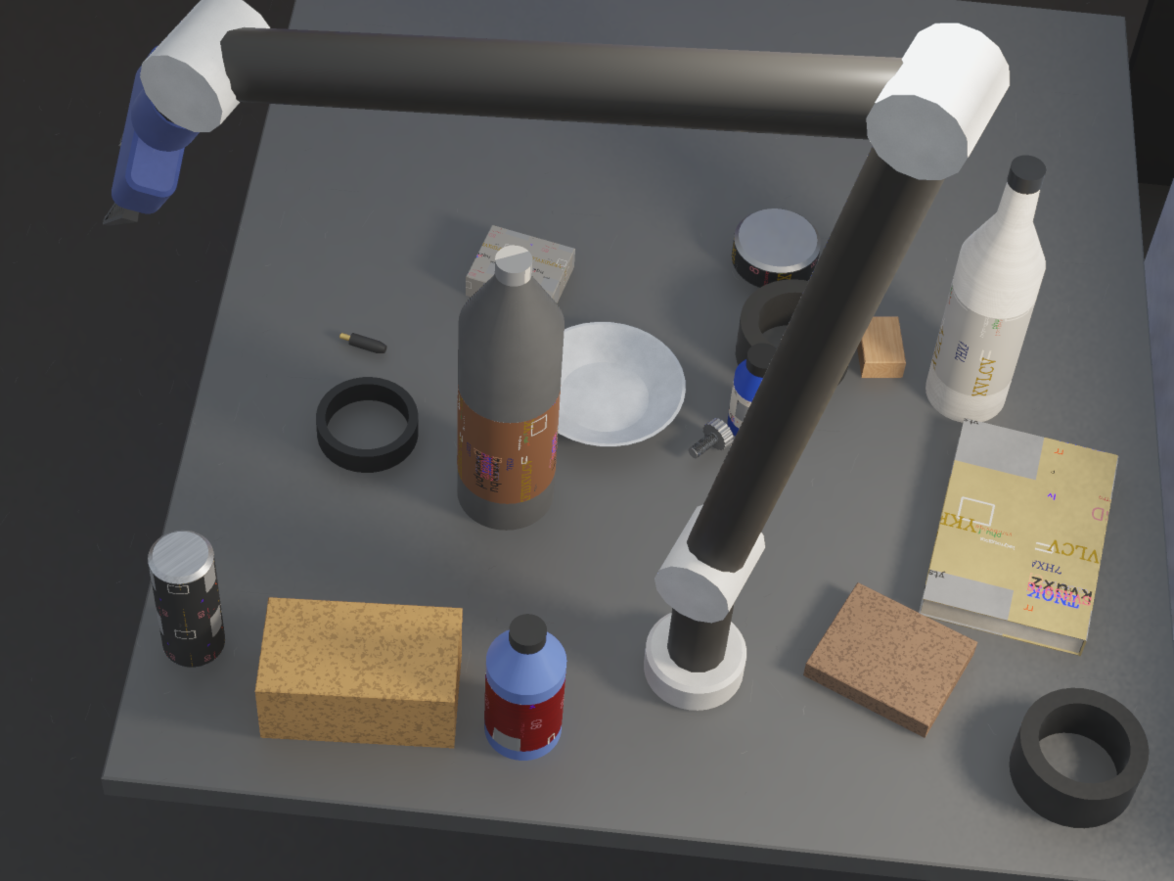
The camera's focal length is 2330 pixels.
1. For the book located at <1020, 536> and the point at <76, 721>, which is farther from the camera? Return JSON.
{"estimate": "point at <76, 721>"}
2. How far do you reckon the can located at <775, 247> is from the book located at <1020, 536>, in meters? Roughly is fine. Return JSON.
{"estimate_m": 0.4}
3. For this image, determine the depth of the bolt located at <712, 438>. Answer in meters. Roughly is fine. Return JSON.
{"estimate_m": 2.1}
